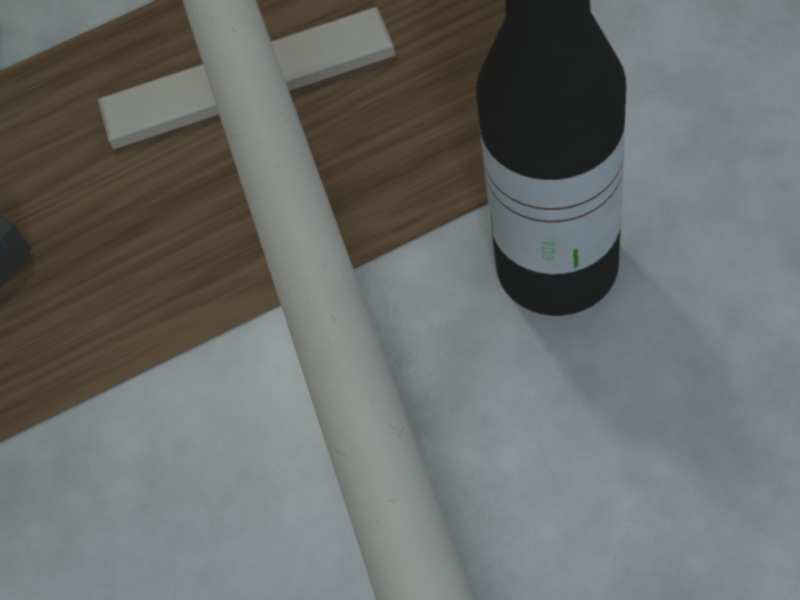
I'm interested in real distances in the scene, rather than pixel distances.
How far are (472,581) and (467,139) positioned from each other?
235 mm

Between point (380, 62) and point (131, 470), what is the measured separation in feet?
0.849

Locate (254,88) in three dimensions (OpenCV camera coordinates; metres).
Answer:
(-0.043, -0.063, 0.402)

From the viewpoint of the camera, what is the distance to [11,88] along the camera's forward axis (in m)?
0.753

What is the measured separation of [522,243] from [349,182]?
133mm

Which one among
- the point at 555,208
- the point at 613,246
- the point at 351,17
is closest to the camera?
the point at 555,208

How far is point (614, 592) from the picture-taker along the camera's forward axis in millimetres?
575

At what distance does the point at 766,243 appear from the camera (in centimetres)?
65.0

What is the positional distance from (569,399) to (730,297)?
93 mm

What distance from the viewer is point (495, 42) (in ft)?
1.706

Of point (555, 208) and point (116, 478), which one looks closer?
point (555, 208)

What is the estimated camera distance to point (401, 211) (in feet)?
2.236

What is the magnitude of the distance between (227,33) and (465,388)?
0.865 feet

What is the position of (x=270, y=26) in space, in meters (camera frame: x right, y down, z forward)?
(-0.072, -0.153, 0.753)

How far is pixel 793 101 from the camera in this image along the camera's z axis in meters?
0.688

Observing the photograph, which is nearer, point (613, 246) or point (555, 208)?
point (555, 208)

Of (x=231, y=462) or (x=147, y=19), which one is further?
(x=147, y=19)

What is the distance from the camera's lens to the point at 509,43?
1.658 feet

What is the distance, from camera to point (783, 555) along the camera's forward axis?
0.574 meters

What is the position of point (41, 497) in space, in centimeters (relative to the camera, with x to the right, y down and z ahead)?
(-16.8, 9.2, 63.0)

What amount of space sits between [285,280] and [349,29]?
0.385 metres

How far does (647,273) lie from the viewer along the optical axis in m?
0.649

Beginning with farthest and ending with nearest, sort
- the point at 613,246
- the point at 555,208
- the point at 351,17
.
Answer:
the point at 351,17, the point at 613,246, the point at 555,208
